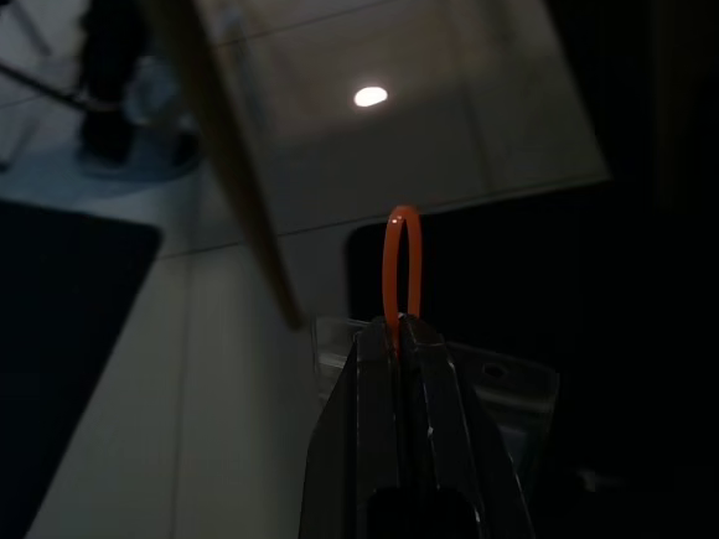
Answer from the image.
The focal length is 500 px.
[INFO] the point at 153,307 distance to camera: 918 mm
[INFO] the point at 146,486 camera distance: 797 mm
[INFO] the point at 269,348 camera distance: 836 mm
